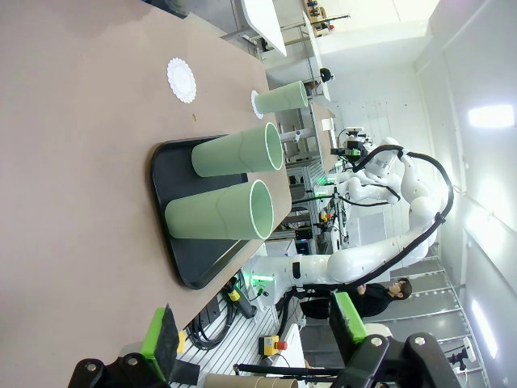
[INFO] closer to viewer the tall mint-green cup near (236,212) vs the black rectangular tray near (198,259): The tall mint-green cup
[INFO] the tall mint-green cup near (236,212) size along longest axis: 168 mm
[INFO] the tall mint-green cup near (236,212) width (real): 72 mm
